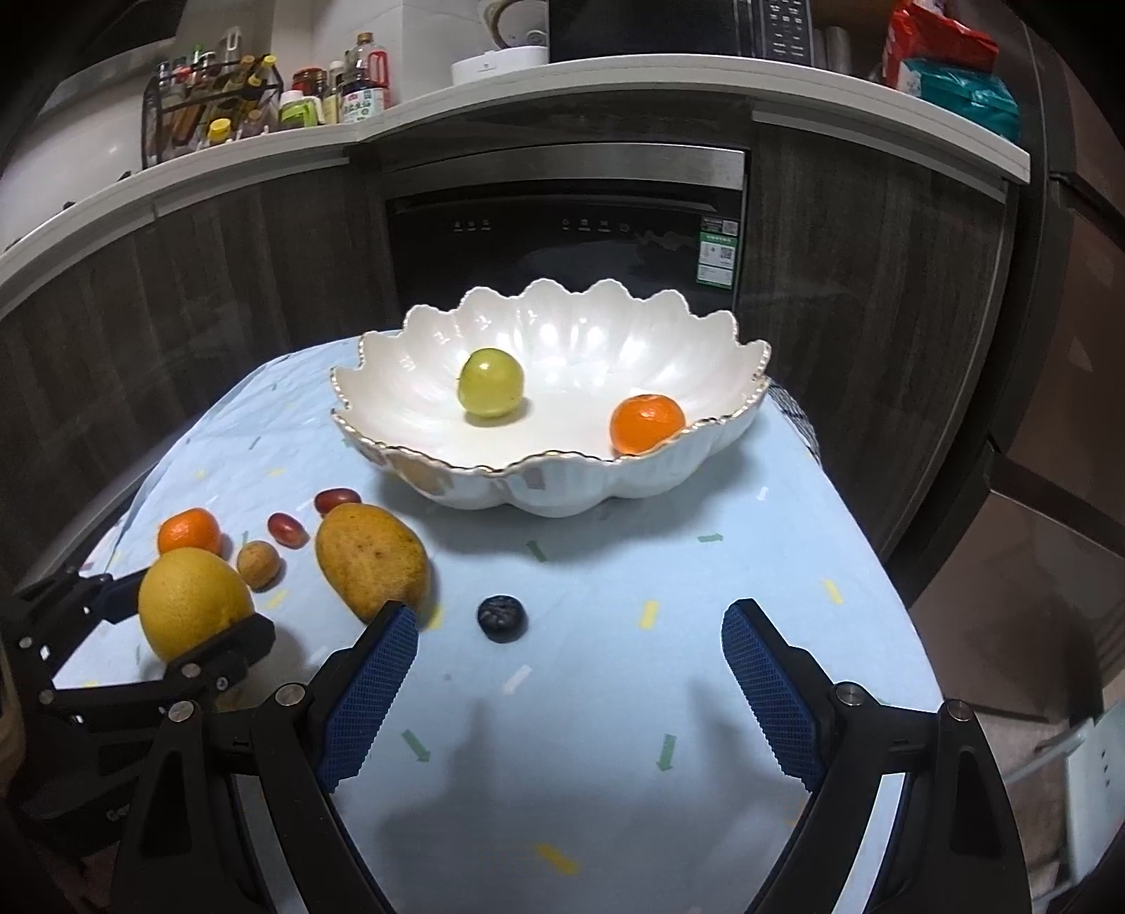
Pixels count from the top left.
[request] The green round fruit at <490, 385> vs the dark blueberry: which one is larger in actual size?
[reply] green round fruit
[request] From the camera's point of view, does the green round fruit at <490, 385> need to move closer or farther to get to the bumpy skin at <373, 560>?
[reply] closer
[request] Taking the white scalloped bowl at <595, 347> as the fixed target, in which direction, right or left, must the bumpy skin travel within the frame?
[reply] right
[request] In camera depth, does carrying the green round fruit at <490, 385> to the dark blueberry take it farther from the lens or closer to the lens?
[reply] closer
[request] which way does the green round fruit at <490, 385> move in the image to get to the dark blueberry, up or down?
[reply] down
[request] quick one: in the image, would the dark blueberry go down or up to get to the white scalloped bowl at <595, 347>?
[reply] up
[request] To reach where the white scalloped bowl at <595, 347> sits, must the dark blueberry move closer to the camera or farther from the camera?
[reply] farther
